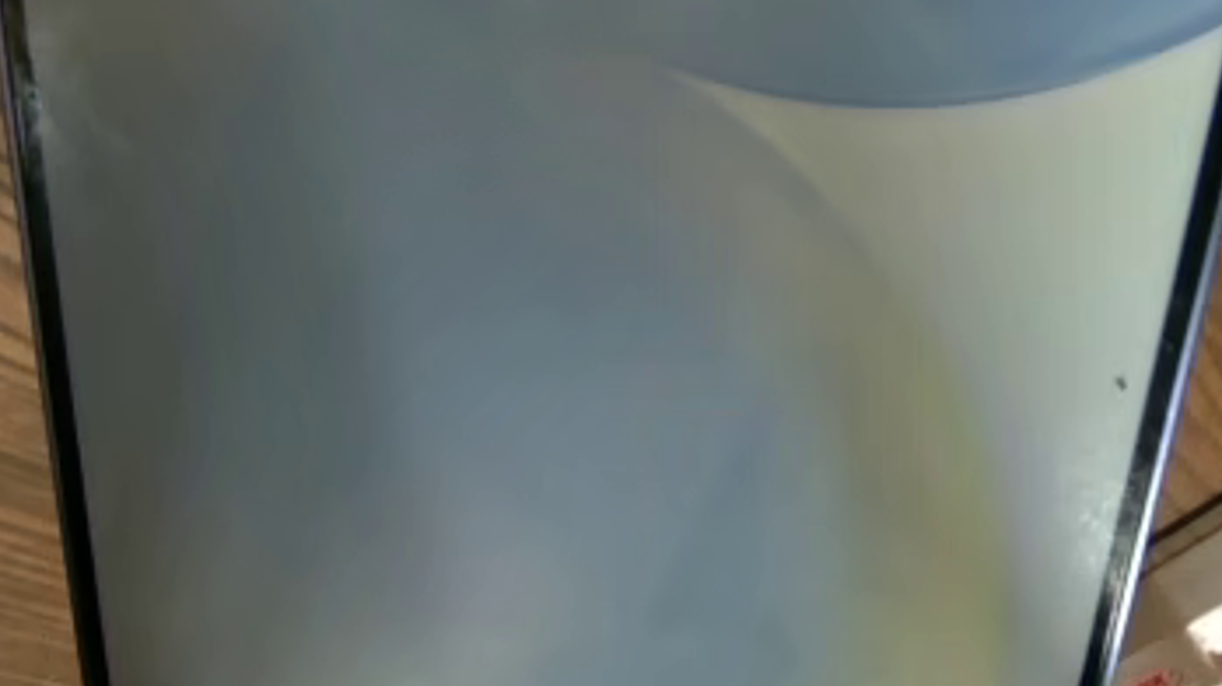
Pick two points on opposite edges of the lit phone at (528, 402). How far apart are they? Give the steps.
Physical size ≈ 7.4 cm
Edges: (50, 402), (1181, 402)
Apparent size = 1181 - 50 = 1131 px
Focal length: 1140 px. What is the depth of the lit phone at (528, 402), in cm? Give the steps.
Distance = focal length × physical size / apparent size = 1140 × 7.4 / 1131 = 7.5 cm
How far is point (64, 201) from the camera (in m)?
0.072
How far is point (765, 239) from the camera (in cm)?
7.1
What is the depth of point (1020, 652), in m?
0.078
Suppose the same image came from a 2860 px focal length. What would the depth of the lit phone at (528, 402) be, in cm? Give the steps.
Distance = focal length × physical size / apparent size = 2860 × 7.4 / 1131 = 18.7 cm
